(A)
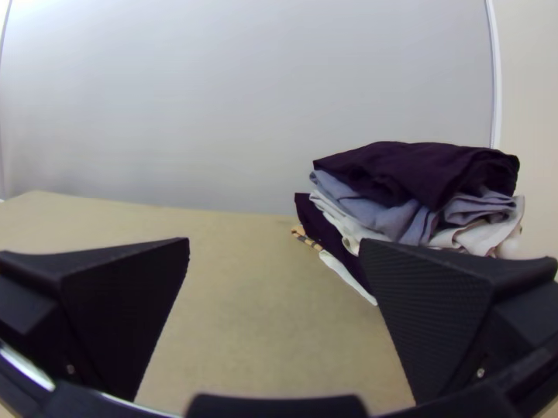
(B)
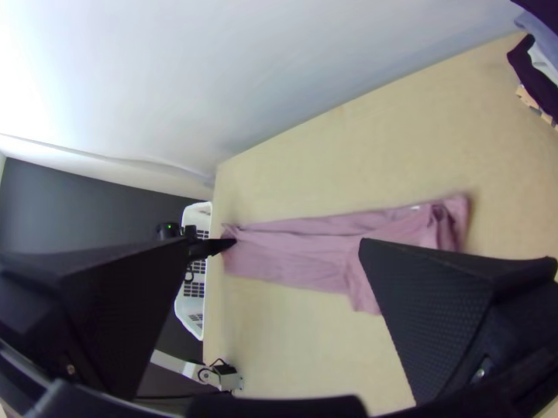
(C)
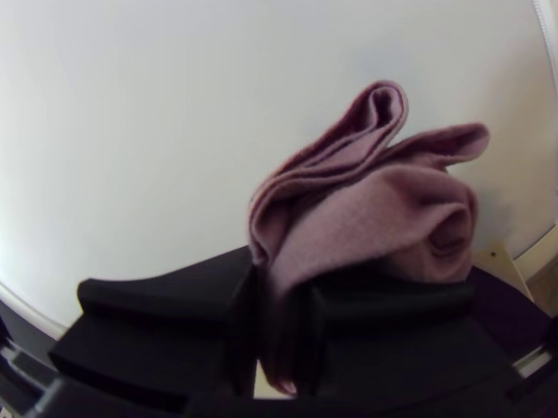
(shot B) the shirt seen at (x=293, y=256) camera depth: 0.536m
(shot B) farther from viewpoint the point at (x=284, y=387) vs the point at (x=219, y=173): the point at (x=219, y=173)
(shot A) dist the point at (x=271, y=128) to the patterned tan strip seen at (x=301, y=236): 0.284m
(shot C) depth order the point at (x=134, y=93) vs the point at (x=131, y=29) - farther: the point at (x=134, y=93)
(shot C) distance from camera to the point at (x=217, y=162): 0.332m
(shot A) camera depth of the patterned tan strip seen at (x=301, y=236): 0.458m
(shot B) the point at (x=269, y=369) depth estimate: 0.546m
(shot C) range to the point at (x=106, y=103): 0.261m
